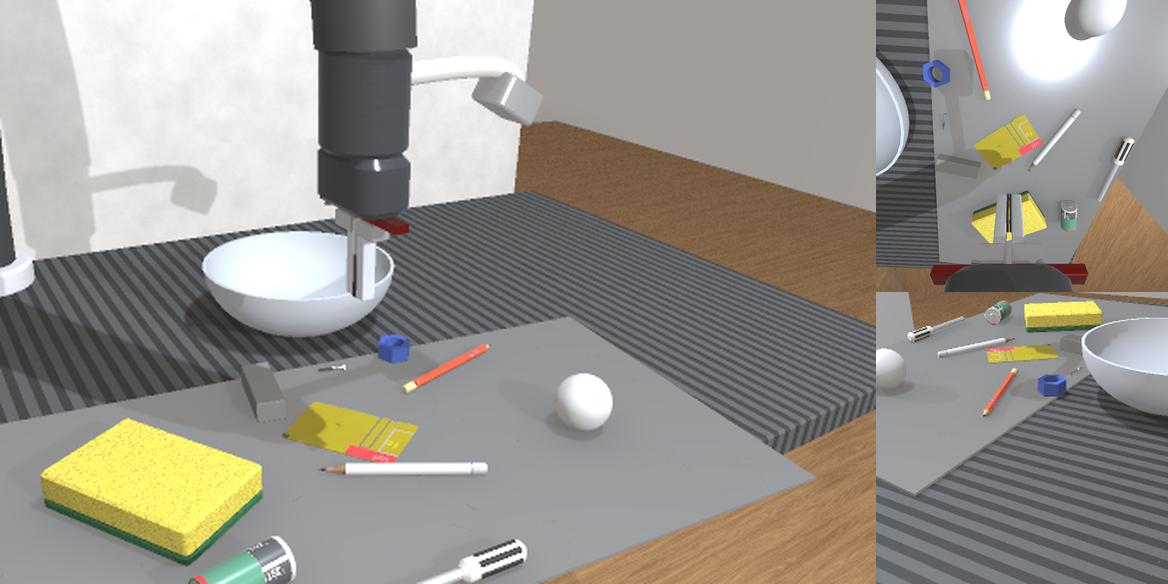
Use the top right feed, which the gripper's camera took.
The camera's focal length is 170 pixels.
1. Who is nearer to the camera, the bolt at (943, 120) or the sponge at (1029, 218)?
bolt
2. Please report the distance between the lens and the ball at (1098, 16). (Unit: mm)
153
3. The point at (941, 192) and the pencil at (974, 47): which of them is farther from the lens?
point at (941, 192)
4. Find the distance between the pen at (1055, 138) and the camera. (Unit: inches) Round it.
9
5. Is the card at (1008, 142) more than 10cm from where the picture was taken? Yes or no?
yes
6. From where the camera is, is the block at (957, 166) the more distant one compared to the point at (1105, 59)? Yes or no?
yes
